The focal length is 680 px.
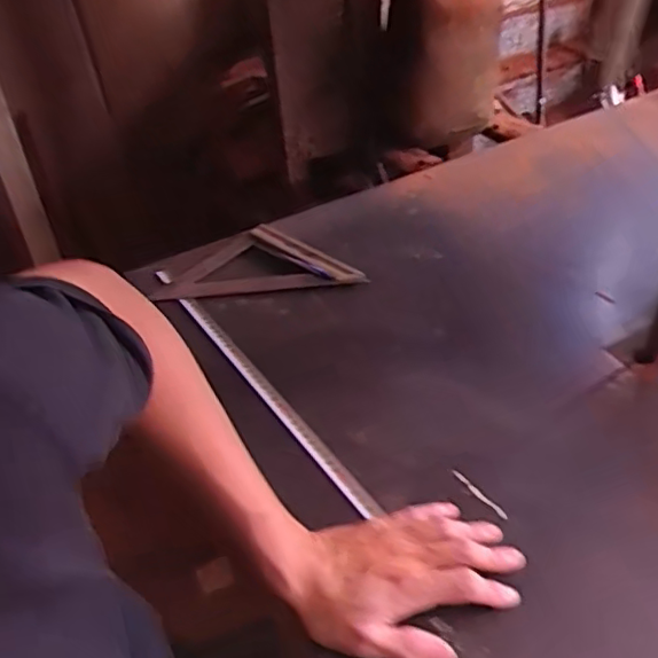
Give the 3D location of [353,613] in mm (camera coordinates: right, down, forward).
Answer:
(17, 195, 466)

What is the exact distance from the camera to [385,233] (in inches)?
33.63

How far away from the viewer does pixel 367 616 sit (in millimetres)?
465

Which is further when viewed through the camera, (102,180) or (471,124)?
(102,180)

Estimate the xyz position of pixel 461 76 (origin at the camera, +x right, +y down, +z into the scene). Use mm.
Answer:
(206, -393, 1059)

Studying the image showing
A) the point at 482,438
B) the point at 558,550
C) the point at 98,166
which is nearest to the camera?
the point at 558,550

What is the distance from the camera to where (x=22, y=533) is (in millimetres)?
210

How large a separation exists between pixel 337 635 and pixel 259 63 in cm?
115.3

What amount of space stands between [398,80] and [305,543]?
0.81 meters

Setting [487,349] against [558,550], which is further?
[487,349]

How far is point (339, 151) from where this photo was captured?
1.10 meters

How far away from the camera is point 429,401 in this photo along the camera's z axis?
644mm

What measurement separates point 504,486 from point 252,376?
0.26 meters

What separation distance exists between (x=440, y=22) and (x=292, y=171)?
0.33 meters

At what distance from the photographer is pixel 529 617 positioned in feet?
1.61

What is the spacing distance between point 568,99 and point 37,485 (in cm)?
222.7

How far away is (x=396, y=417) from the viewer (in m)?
0.63

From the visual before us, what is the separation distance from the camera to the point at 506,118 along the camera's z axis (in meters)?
1.21

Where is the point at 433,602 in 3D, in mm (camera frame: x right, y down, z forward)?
(74, 193, 480)

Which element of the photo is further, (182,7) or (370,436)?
(182,7)

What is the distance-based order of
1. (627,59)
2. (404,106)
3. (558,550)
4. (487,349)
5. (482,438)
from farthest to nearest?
(627,59) → (404,106) → (487,349) → (482,438) → (558,550)

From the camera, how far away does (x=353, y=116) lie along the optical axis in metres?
1.10

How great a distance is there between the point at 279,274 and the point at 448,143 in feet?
1.74
